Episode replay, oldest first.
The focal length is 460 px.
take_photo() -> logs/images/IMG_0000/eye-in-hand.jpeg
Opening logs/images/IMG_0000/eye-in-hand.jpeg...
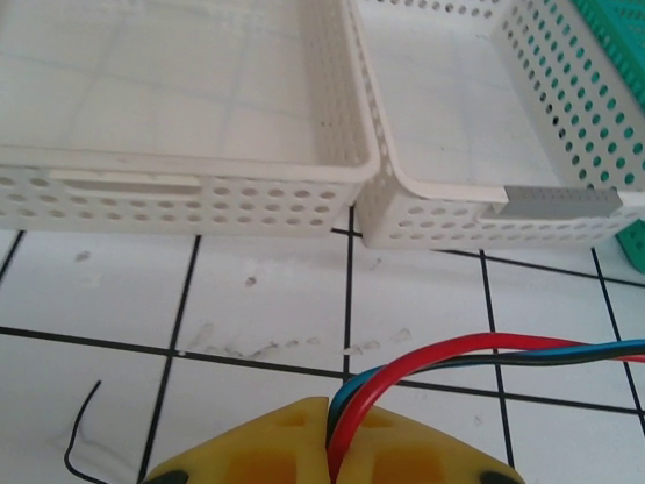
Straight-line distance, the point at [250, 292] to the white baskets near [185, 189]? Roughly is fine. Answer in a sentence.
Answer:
The straight-line distance between the point at [250, 292] and the white baskets near [185, 189] is 75 mm.
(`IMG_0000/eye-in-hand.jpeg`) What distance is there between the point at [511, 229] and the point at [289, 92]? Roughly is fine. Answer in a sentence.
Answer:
Measured point to point, the point at [511, 229] and the point at [289, 92] are 202 mm apart.
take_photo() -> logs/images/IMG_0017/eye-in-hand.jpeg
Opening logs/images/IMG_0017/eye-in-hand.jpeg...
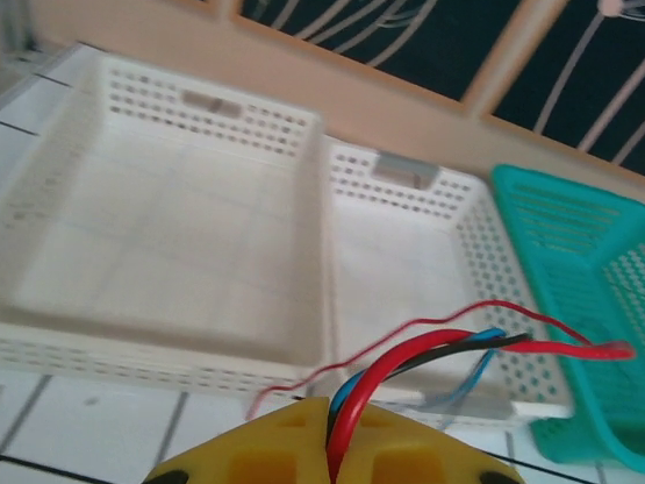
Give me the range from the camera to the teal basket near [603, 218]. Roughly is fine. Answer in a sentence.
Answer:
From where the picture was taken, the teal basket near [603, 218] is about 607 mm away.
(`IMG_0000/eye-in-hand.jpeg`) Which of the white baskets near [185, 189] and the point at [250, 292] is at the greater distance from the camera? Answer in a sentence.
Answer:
Of the white baskets near [185, 189] and the point at [250, 292], the camera is farther from the point at [250, 292].
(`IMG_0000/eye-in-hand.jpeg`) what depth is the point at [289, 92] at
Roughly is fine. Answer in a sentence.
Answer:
Along the camera's viewing axis, the point at [289, 92] is 375 mm out.
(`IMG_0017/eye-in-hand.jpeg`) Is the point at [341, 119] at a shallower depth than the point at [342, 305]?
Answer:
No
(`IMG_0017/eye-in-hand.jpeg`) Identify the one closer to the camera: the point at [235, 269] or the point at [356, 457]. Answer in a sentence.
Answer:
Looking at the point at [235, 269] and the point at [356, 457], what sits nearer the lens is the point at [356, 457].
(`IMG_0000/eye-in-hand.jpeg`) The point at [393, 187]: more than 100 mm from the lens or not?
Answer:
Yes
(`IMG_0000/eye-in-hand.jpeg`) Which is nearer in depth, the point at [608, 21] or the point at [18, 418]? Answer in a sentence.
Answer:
Out of the point at [608, 21] and the point at [18, 418], closest to the camera is the point at [18, 418].
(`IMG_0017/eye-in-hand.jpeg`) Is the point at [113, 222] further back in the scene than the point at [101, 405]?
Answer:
Yes
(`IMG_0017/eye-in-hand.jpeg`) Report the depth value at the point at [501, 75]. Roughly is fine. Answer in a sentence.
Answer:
Relative to the camera, the point at [501, 75] sits at a depth of 581 mm.
